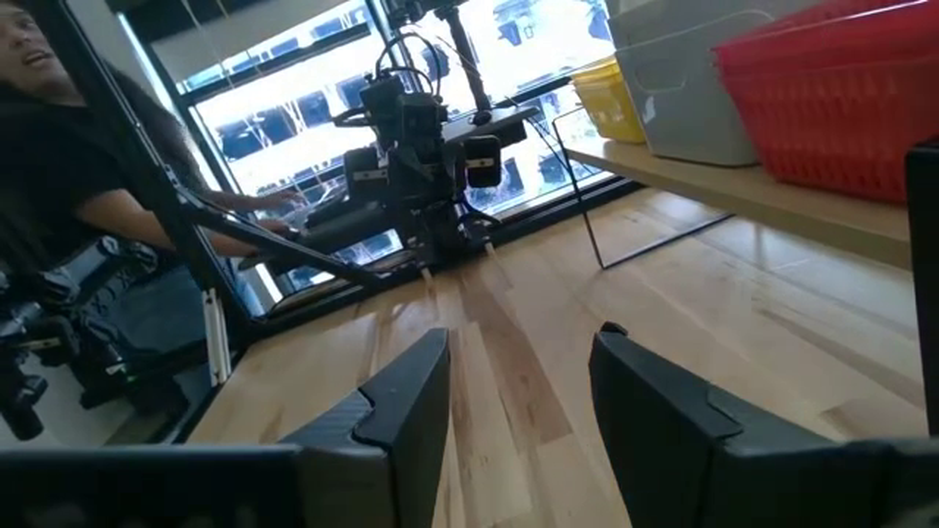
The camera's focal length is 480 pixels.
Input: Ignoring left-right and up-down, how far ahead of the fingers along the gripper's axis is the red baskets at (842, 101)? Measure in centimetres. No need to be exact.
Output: 9 cm.
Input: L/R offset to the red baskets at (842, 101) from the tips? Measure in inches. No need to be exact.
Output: Right by 5 in.
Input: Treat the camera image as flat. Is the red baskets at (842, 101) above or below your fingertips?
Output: Above.
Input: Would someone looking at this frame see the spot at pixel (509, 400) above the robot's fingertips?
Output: No.
